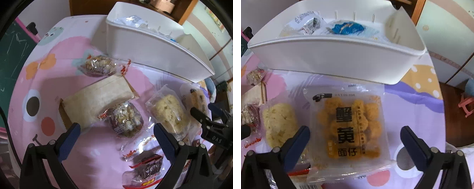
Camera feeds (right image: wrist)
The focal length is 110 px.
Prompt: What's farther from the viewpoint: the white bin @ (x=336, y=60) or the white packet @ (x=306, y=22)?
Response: The white packet

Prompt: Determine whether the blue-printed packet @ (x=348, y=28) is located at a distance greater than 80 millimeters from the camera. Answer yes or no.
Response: Yes

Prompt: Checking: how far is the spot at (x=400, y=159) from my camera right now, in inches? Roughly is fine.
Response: Approx. 5 inches

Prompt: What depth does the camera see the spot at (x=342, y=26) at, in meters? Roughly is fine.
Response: Approx. 0.18 meters

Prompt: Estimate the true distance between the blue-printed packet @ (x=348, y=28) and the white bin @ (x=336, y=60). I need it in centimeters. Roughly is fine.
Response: Approx. 10 centimeters

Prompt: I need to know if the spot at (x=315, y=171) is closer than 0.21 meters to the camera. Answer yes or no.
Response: Yes

